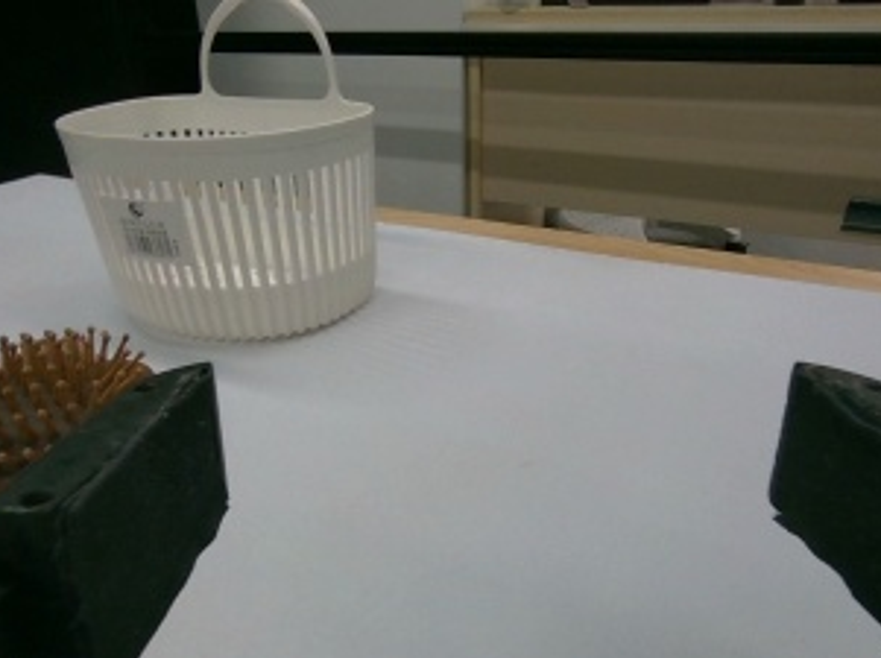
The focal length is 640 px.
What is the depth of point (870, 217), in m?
1.22
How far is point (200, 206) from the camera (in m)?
0.28
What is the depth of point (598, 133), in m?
1.36
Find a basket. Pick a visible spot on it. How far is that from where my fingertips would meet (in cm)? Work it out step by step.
Where the fingertips would meet: at (490, 387), depth ≈ 11.2 cm
Basket: at (223, 179), depth ≈ 27.0 cm
Ahead = object depth − fingertip depth = 27.0 − 11.2 = 15.8 cm
Right of the fingertips ≈ -10.1 cm
Down from the fingertips ≈ -7.9 cm
Straight-line distance = √(ahead² + right² + down²) = √(15.8² + (-10.1)² + (-7.9)²) = 20.3 cm
